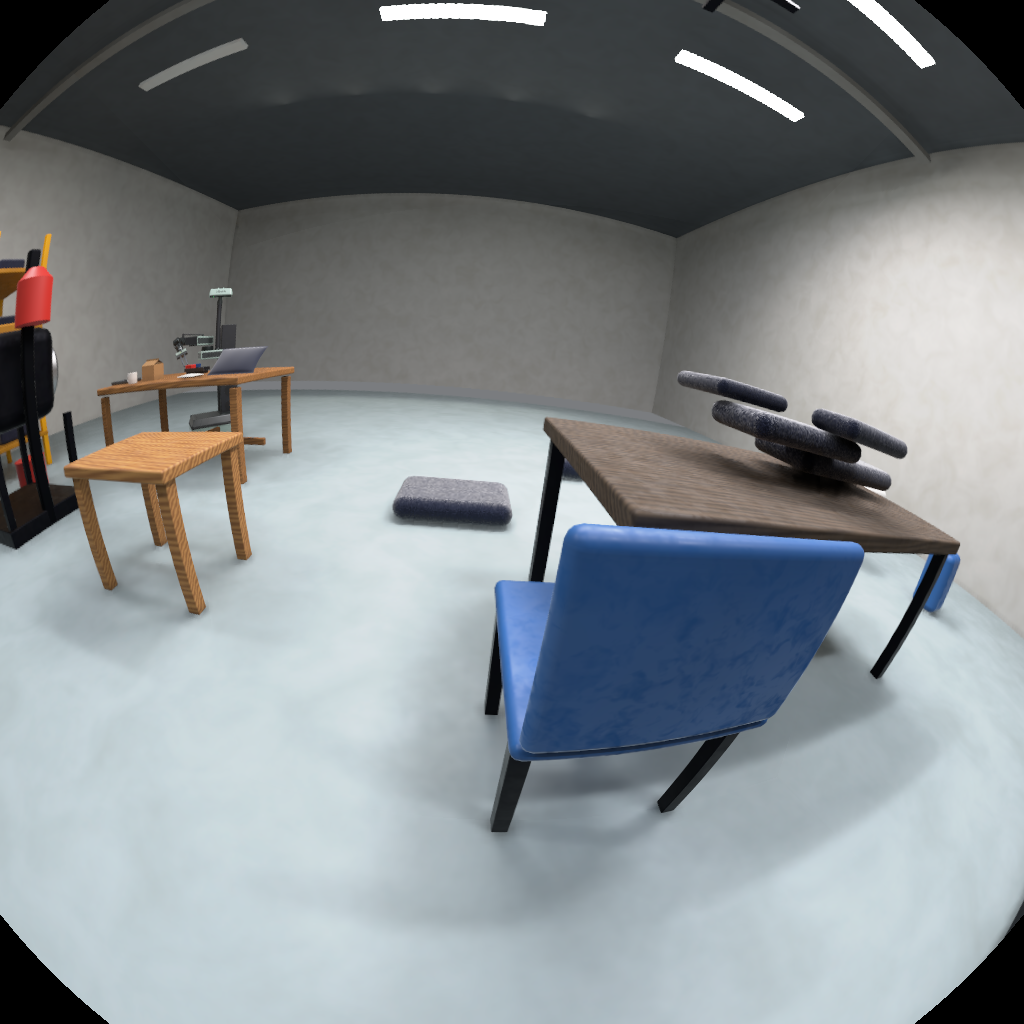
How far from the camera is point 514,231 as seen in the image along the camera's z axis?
819.4 cm

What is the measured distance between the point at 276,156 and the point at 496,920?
10.21 meters

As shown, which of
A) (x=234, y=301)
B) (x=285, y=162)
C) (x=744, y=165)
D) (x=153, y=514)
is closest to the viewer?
(x=153, y=514)

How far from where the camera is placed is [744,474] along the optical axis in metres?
1.09

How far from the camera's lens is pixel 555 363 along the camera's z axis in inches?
381.57

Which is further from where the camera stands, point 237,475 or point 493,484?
point 493,484

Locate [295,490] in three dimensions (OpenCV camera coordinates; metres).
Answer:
(-1.474, -0.146, 2.394)

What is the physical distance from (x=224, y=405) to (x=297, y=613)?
3374 millimetres

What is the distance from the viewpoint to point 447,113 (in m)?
3.96

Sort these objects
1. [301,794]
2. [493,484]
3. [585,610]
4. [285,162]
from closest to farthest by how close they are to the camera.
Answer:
[585,610] → [301,794] → [493,484] → [285,162]

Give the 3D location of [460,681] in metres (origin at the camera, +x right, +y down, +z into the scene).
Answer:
(-0.164, 0.540, 1.165)

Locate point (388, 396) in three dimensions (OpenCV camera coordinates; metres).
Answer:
(-2.352, -2.199, 7.007)

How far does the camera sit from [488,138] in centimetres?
481.1

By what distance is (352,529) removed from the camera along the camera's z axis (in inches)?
79.08

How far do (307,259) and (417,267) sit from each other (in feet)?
10.18

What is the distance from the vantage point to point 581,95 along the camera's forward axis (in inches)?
127.54

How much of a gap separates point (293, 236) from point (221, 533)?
1039.7 cm

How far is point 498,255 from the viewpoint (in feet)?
27.68

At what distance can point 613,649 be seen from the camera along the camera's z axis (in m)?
0.40

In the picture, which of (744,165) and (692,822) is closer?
(692,822)

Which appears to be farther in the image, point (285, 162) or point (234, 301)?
point (234, 301)

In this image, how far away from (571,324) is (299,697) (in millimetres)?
10172

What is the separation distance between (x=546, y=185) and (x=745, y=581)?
982.7cm
